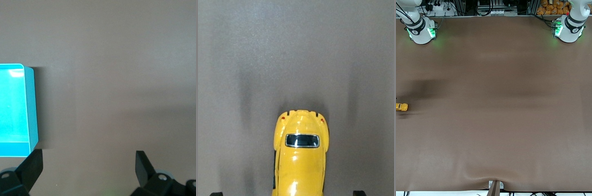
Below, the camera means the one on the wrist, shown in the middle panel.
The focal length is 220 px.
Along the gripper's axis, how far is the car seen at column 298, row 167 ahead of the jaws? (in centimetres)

1.8 centimetres.

